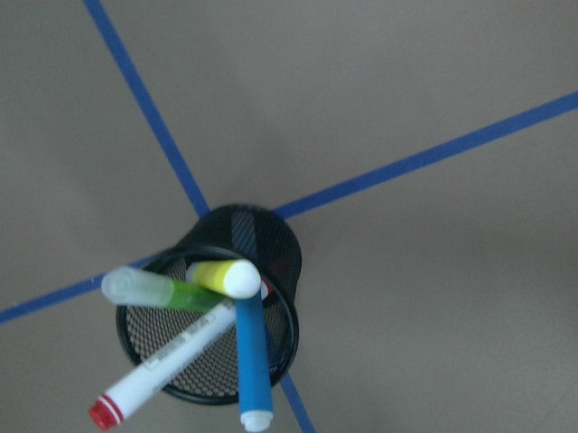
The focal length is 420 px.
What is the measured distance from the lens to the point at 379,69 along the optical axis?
0.25 metres

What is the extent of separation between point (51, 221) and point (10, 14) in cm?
13.8

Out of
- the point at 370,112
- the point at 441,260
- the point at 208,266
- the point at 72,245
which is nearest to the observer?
the point at 208,266

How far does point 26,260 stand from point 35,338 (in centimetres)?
6.7

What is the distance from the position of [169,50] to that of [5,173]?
0.488 feet

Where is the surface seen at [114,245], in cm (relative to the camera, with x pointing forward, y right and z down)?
(30.1, -12.6, 2.2)

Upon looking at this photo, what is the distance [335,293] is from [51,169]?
21.7 centimetres

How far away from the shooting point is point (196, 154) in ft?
0.91

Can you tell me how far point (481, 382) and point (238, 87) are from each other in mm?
270

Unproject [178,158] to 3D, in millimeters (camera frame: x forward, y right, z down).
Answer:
(279, -74, -38)

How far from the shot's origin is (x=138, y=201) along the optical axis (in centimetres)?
29.0

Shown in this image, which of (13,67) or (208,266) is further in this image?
(13,67)

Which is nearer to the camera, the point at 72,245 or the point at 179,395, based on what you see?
the point at 179,395

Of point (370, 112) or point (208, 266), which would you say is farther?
point (370, 112)

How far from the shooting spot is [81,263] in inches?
12.09

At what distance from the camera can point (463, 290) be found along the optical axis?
28.6 centimetres

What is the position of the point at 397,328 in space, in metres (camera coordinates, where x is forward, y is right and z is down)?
(0.298, 0.078, 0.082)

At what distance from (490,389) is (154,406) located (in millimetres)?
260

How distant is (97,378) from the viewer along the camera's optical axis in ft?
1.09

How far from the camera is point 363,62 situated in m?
0.25

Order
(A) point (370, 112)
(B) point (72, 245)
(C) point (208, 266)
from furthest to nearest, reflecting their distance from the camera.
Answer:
(B) point (72, 245) > (A) point (370, 112) > (C) point (208, 266)

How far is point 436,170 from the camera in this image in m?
0.27

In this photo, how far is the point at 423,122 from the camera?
260mm
